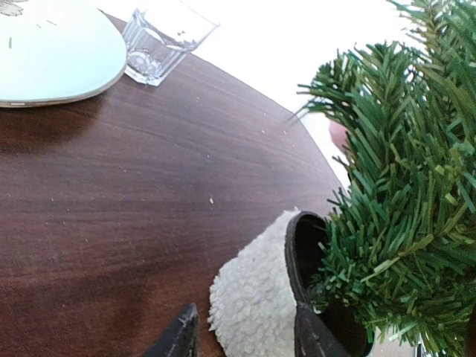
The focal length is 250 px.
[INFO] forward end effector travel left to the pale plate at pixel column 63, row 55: 10.8 cm
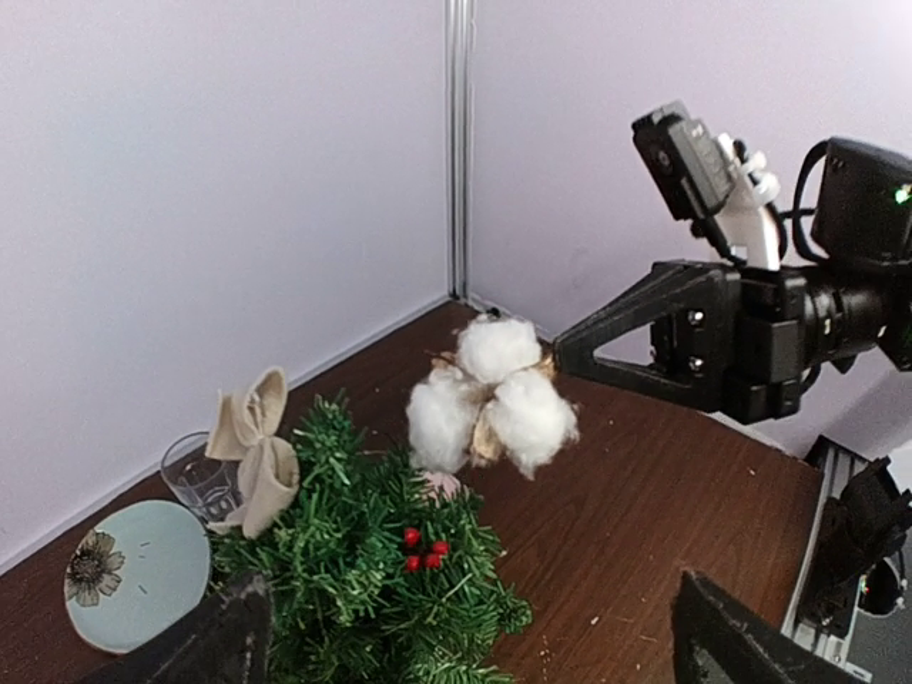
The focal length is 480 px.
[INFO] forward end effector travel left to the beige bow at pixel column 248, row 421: 13.6 cm
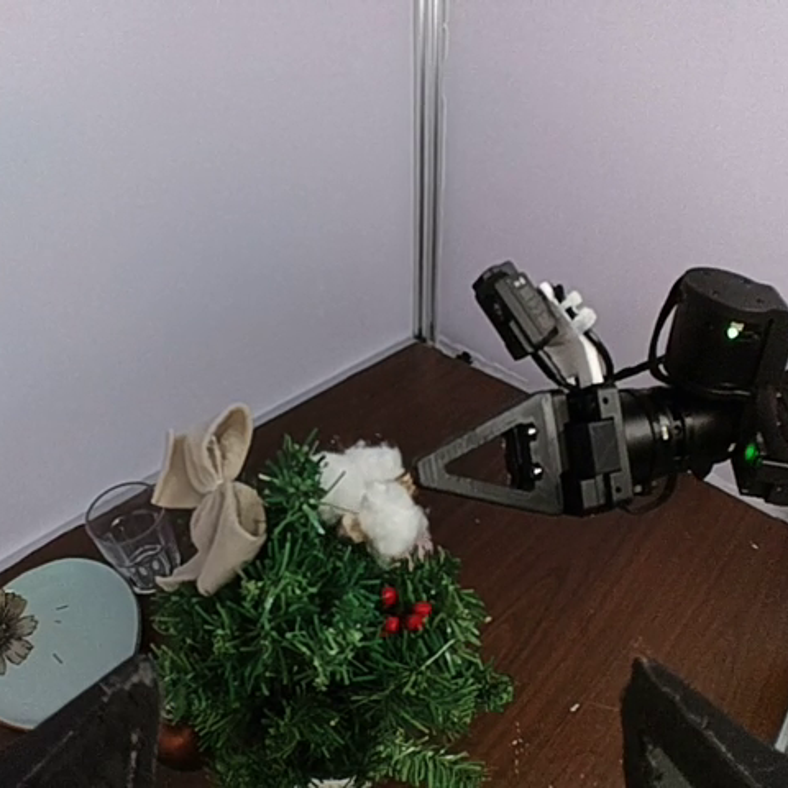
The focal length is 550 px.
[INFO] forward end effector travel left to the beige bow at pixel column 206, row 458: 15.6 cm
